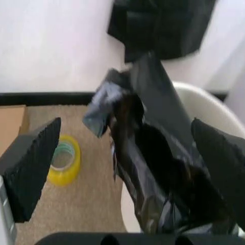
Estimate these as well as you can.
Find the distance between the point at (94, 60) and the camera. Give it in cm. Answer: The point at (94, 60) sits about 58.1cm away.
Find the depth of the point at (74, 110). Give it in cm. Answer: Around 65.8cm.
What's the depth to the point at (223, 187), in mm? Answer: Around 95mm.
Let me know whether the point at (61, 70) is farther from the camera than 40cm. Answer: Yep
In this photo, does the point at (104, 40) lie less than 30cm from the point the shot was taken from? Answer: Nope
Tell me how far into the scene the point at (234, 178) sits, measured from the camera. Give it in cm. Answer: The camera is 8.8cm from the point at (234, 178).
